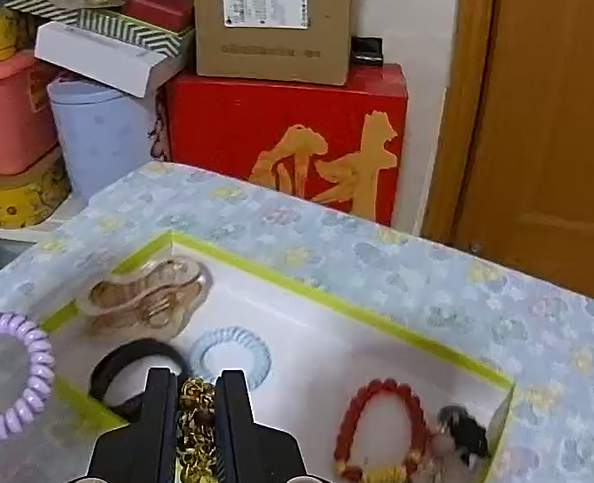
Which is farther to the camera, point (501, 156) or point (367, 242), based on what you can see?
point (501, 156)

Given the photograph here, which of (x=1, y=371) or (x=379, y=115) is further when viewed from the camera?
(x=379, y=115)

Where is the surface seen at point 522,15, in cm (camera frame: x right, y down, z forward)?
(40.7, -38.4, 81.4)

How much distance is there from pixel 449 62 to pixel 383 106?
0.211 metres

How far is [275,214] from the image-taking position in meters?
0.493

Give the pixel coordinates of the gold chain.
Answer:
(198, 477)

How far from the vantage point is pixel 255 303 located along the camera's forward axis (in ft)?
1.277

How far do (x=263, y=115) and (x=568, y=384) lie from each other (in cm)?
64.8

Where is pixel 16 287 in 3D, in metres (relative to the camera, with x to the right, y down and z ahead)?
(-0.225, 0.037, 0.391)

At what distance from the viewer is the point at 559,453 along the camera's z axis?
0.982 feet

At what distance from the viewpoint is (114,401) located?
309mm

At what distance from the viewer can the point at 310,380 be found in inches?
13.40

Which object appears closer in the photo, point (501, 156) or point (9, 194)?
point (9, 194)

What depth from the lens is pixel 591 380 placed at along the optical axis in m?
0.348

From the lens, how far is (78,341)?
1.126 feet

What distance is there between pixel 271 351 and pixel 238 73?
1.952 ft

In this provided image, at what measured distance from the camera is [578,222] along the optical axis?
1026 millimetres

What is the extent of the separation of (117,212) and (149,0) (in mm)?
437
